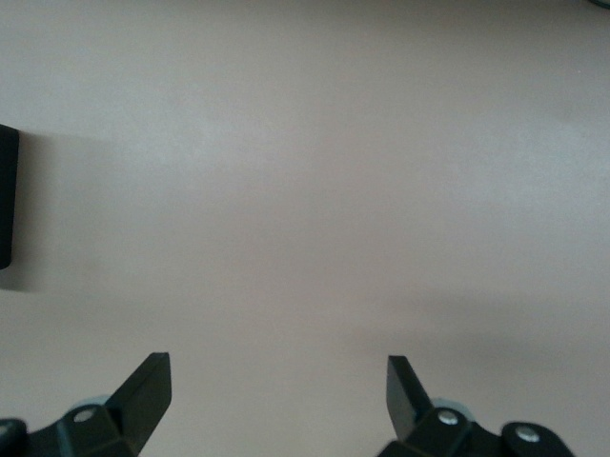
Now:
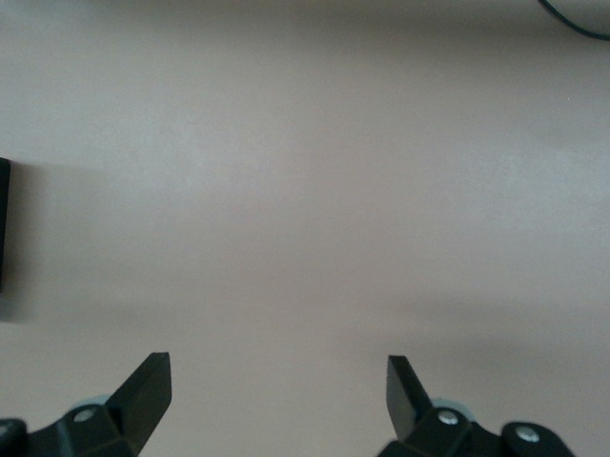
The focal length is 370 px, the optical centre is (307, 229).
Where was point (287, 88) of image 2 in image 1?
[295, 59]
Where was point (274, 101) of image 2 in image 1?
[282, 72]
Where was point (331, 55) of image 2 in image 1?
[340, 26]
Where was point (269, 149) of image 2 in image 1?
[276, 120]
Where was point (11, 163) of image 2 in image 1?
[20, 133]
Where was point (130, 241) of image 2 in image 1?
[137, 212]
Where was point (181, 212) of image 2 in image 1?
[189, 184]
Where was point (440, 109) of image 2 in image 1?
[449, 81]
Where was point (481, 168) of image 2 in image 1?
[489, 141]
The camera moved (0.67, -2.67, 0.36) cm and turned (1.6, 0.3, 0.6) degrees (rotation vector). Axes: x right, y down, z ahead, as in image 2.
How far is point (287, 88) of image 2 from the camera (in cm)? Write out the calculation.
Match in image 1: (295, 59)
Lens distortion: small
Corrected for the turn = (295, 59) rotated by (-1.6, -0.3, -0.6) degrees = (292, 71)
Shift in y = 71 - 88 = -17 px
Pixels from centre = 71 - 229 = -158 px
Depth = (focal length * move down - pixels from centre * move ahead) / shift = (370 * (-2.67) - (-158) * 0.36) / (-17) = (-987.9 - (-56.88)) / (-17) = -931.02 / (-17) = 54.8 cm
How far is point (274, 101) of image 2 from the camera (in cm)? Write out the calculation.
Match in image 1: (282, 72)
Lens distortion: small
Corrected for the turn = (282, 72) rotated by (-1.6, -0.3, -0.6) degrees = (279, 84)
Shift in y = 84 - 101 = -17 px
Pixels from centre = 84 - 229 = -145 px
Depth = (focal length * move down - pixels from centre * move ahead) / shift = (370 * (-2.67) - (-145) * 0.36) / (-17) = (-987.9 - (-52.2)) / (-17) = -935.7 / (-17) = 55.0 cm
